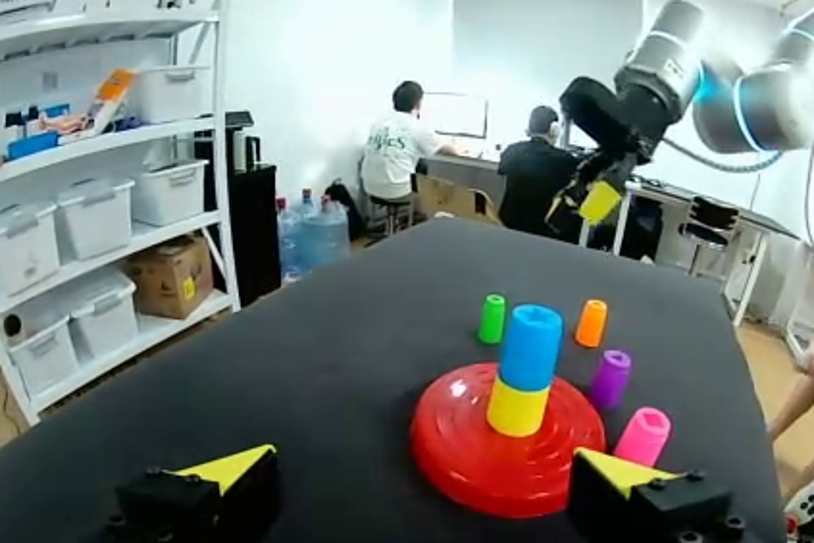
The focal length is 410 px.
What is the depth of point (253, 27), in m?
1.735
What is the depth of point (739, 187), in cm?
230.1
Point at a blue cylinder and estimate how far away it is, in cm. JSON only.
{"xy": [534, 326], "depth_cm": 28.1}
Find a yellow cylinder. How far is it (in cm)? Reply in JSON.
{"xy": [516, 413], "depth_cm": 30.6}
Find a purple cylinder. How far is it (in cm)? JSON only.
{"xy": [610, 378], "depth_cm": 36.9}
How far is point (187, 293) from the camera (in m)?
1.470
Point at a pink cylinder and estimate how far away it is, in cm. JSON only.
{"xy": [645, 436], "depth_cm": 28.0}
